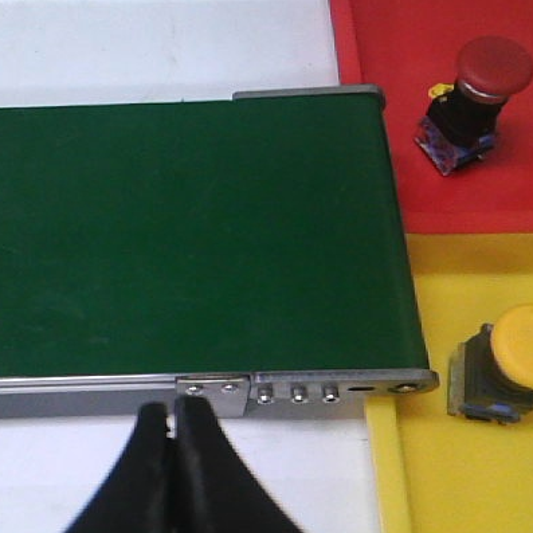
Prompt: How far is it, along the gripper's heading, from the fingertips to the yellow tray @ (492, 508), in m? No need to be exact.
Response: 0.16m

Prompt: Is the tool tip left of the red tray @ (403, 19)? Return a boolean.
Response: True

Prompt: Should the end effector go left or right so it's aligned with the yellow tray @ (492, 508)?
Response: Right

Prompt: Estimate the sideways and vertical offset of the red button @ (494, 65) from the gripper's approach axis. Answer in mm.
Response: Right by 161mm, up by 50mm

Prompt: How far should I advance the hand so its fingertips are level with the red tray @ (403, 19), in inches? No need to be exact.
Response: 16in

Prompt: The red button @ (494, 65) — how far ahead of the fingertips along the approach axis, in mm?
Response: 260mm

